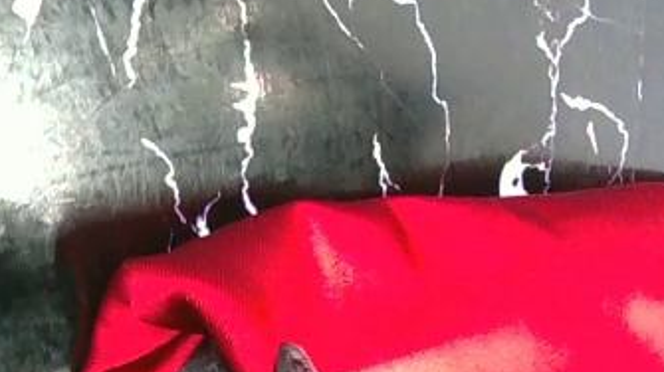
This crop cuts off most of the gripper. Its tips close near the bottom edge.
Exercise: find the lateral displacement from the fingertips to the red napkin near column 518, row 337. Give it in centimetres. A rough figure will do. Right: 6 cm.
How much further along its pointing direction must the tool tip go to reach the level of the red napkin, in centimetres? A rough figure will do. Approx. 2 cm.
